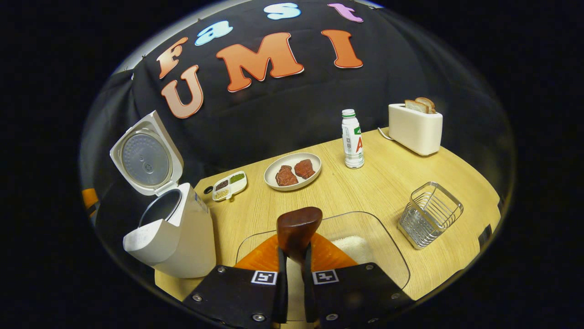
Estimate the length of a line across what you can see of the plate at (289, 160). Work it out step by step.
Physical size ≈ 20.0 cm
Edges: (264, 181), (321, 162)
Size in the image = √((321 - 264)² + (181 - 162)²) = 60 px
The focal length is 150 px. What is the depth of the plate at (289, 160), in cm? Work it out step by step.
Distance from the camera = focal length · physical size / size in the image = 150 · 20.0 / 60 = 50.0 cm
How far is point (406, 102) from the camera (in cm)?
34.8
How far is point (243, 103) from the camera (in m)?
0.576
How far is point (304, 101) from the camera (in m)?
0.589
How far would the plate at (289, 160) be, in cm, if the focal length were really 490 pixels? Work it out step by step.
Distance from the camera = focal length · physical size / size in the image = 490 · 20.0 / 60 = 163.3 cm
